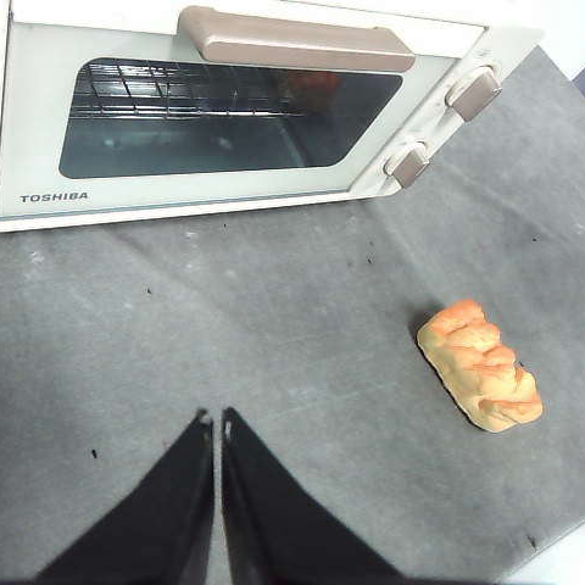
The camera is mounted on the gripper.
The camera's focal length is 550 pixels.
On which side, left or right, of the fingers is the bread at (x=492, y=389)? Right
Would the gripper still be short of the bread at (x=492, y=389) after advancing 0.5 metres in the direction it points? Nope
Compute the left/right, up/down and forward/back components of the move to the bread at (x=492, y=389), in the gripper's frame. Right 0.203 metres; down 0.140 metres; forward 0.247 metres
